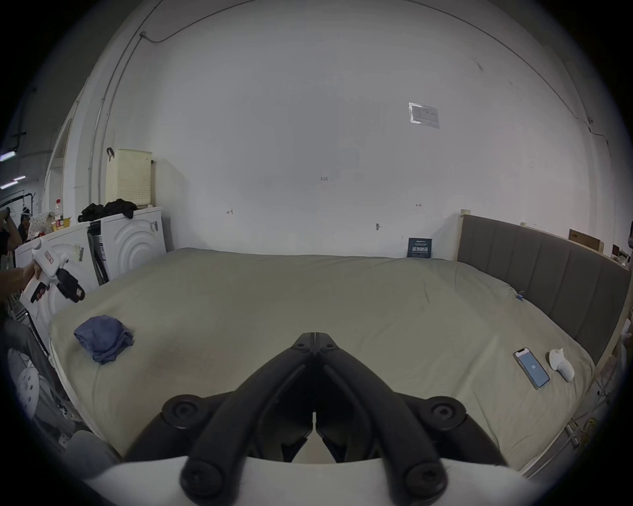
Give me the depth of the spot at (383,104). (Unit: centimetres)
90.0cm from the camera.

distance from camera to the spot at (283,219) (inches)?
Close to 45.6in.

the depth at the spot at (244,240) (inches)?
Maybe 47.9in.

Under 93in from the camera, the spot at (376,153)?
yes

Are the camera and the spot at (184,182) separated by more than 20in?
yes

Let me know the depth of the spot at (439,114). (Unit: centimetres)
That's 86.2cm.

